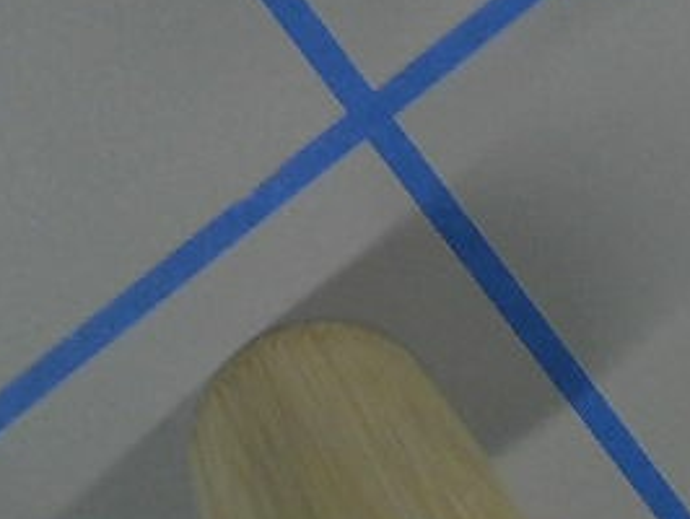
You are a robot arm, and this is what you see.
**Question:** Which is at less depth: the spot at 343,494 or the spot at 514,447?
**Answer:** spot at 343,494

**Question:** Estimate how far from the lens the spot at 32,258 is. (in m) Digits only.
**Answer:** 0.336

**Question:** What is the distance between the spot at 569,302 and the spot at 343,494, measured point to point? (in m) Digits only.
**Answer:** 0.134

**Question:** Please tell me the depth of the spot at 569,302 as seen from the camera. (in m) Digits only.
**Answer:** 0.382

